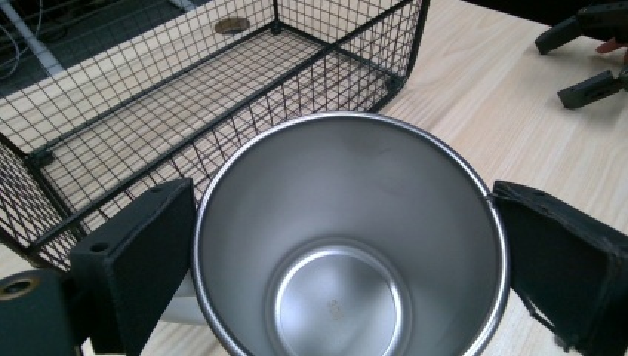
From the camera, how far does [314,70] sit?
1.183ft

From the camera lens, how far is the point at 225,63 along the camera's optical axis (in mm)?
382

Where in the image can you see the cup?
[348,245]

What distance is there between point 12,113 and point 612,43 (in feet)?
2.140

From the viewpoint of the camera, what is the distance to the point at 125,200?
266 mm

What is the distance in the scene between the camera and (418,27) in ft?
0.966

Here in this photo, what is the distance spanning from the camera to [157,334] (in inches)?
7.81

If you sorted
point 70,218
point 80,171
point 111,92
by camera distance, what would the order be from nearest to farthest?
point 70,218, point 80,171, point 111,92

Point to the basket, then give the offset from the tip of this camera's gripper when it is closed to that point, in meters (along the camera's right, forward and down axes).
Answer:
(147, 111), offset (-0.182, 0.217, -0.076)

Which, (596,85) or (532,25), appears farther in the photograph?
(532,25)

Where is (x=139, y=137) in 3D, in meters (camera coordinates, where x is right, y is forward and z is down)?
(-0.168, 0.308, -0.039)

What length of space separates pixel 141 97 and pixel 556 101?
0.436 meters

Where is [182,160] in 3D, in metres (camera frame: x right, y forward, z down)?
(-0.117, 0.287, -0.016)

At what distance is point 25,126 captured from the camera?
0.327m

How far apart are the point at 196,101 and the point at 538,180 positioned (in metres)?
0.330

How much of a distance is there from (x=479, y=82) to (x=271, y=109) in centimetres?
22.7

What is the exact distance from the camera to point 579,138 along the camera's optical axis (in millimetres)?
294

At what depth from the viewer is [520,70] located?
1.183 ft
